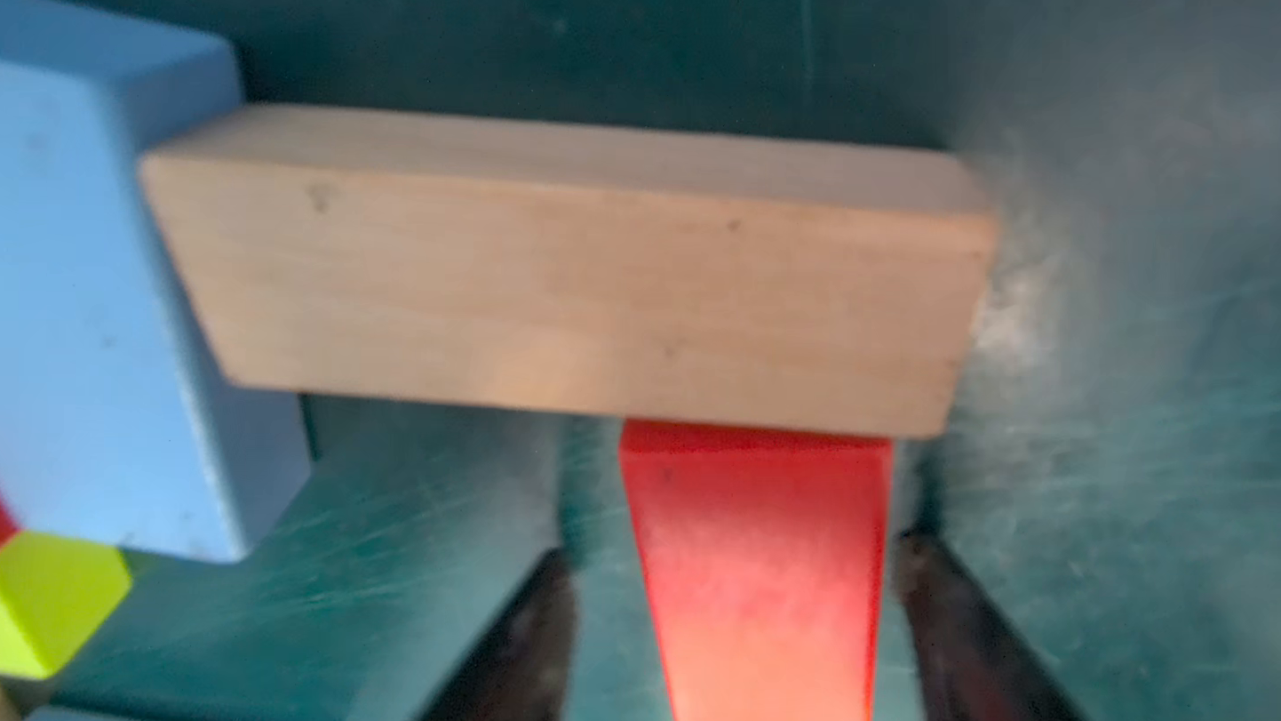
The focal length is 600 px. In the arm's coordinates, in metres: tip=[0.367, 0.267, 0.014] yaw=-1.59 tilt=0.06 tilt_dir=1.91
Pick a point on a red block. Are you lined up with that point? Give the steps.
Red block: pixel (754, 580)
Spot straight below the gripper: (754, 617)
Offset right in the picture ≈ 0.000 m
Offset up in the picture ≈ 0.023 m
Picture right, in the arm's axes = (cos(yaw), sin(yaw)) = (cos(-1.59), sin(-1.59)) = (-0.019, -1.000)
Picture up, in the arm's axes = (-sin(yaw), cos(yaw)) = (1.000, -0.019)
Move = offset right * picture right + offset up * picture up = 0.000 * (-0.019, -1.000) + 0.023 * (1.000, -0.019) = (0.023, 0.000) m
New position = tip + move = (0.367, 0.267) + (0.023, 0.000) = (0.390, 0.267) m
Length of the move = sqrt(0.023^2 + 0.000^2) = 0.023 m
Lined up (within 0.02 m)? 0.023 >= 0.02, so no
